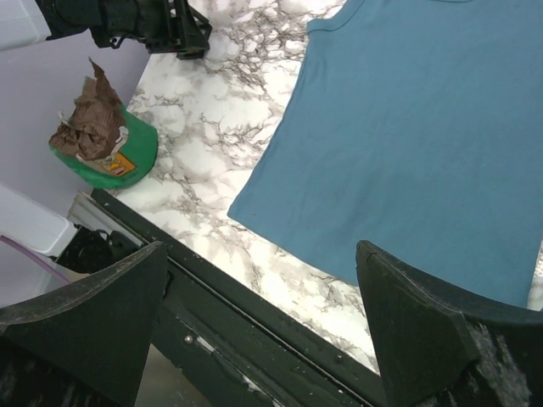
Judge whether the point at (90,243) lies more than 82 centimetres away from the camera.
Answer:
no
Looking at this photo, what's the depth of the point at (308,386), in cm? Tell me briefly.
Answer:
The camera depth at the point at (308,386) is 39.3 centimetres.
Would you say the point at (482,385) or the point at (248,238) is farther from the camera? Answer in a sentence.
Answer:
Looking at the point at (482,385) and the point at (248,238), the one further back is the point at (248,238).
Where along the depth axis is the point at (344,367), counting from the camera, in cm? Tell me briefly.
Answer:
The depth of the point at (344,367) is 37.8 centimetres.
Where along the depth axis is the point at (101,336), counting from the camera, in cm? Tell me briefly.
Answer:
The camera depth at the point at (101,336) is 9.2 centimetres.
